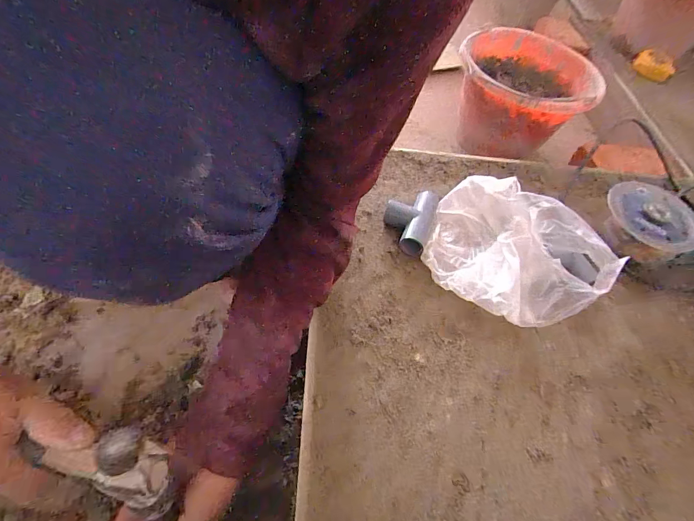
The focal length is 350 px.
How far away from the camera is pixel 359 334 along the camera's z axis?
35.0cm

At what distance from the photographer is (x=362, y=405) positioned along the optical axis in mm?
314

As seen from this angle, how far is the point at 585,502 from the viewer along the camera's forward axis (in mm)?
285

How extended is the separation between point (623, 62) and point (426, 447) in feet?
2.747

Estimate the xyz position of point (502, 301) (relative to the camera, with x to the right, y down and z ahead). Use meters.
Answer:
(0.154, 0.041, 0.348)

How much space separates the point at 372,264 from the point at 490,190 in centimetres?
16.9

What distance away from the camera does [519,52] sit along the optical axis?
642 mm

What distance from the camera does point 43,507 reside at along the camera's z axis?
1.213ft

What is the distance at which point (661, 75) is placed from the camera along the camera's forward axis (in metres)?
0.655

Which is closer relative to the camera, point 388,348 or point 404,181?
point 388,348

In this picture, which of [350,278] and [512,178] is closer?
[350,278]

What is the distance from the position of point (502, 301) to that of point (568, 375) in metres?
0.096

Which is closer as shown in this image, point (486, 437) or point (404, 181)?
point (486, 437)

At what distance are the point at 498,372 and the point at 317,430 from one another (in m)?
0.181

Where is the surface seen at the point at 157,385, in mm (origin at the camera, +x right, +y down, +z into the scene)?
(-205, 135, 391)

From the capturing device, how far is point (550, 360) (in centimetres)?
35.1

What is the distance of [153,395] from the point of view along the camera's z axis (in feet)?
1.260

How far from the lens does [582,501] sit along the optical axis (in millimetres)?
285

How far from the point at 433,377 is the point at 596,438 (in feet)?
0.495

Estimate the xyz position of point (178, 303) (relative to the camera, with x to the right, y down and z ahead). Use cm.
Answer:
(-20.8, 5.3, 44.5)

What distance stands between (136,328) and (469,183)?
437 millimetres
